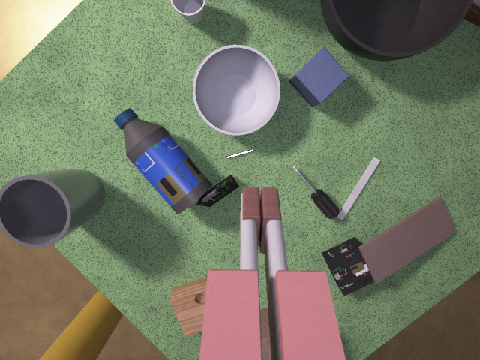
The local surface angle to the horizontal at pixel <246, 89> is 0°.
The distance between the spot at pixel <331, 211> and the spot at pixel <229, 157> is 17.6 cm.
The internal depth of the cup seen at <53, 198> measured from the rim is 10.7 cm.
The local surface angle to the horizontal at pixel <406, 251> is 12°.
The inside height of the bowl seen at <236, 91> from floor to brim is 4.6 cm.
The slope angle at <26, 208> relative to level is 88°.
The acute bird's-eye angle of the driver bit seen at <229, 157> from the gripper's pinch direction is 16°.
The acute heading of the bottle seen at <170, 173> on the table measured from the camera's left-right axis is 51°.
